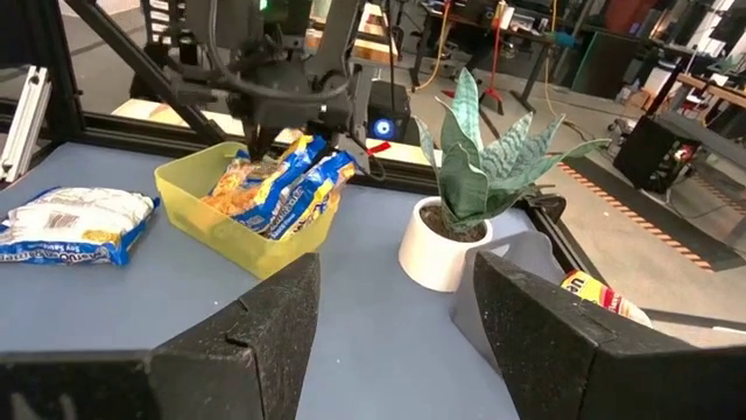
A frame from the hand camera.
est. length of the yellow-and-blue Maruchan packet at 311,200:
121 mm
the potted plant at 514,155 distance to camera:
405 mm
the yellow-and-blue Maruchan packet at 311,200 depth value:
368 mm
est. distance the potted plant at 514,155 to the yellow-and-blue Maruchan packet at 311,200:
217 mm
